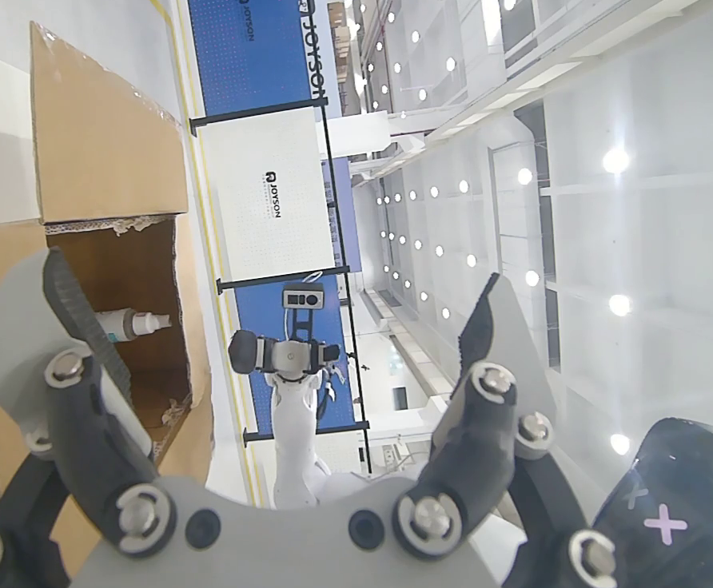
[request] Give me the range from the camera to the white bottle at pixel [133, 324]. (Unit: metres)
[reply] 0.42 meters
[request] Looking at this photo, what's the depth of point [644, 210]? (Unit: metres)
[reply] 3.87 meters
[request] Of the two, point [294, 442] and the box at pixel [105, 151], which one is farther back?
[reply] point [294, 442]
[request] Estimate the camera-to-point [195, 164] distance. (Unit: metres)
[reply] 2.93 meters
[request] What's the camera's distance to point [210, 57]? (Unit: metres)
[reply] 2.84 meters
